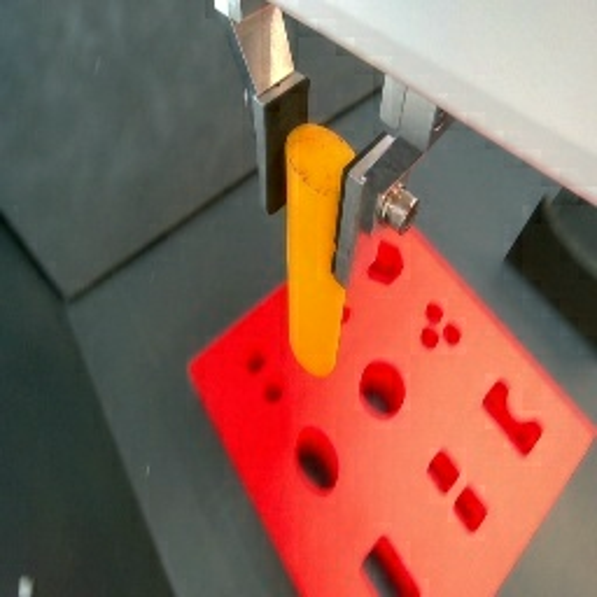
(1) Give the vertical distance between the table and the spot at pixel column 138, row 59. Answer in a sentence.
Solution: Relative to the table, the height of the spot at pixel column 138, row 59 is 4 inches.
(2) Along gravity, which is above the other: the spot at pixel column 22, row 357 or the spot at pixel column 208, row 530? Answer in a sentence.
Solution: Of the spot at pixel column 22, row 357 and the spot at pixel column 208, row 530, the spot at pixel column 22, row 357 is higher.
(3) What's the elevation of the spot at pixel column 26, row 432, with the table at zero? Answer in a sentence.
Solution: The spot at pixel column 26, row 432 is 3 inches above the table.
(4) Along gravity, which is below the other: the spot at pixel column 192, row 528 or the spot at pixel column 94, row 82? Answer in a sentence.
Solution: Of the spot at pixel column 192, row 528 and the spot at pixel column 94, row 82, the spot at pixel column 192, row 528 is lower.
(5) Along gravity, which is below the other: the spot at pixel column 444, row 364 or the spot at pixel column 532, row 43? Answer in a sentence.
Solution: The one that's lower is the spot at pixel column 444, row 364.
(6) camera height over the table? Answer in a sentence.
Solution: The camera is 13 inches above the table.
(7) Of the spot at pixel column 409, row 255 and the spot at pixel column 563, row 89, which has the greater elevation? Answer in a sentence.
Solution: Of the spot at pixel column 409, row 255 and the spot at pixel column 563, row 89, the spot at pixel column 563, row 89 is higher.
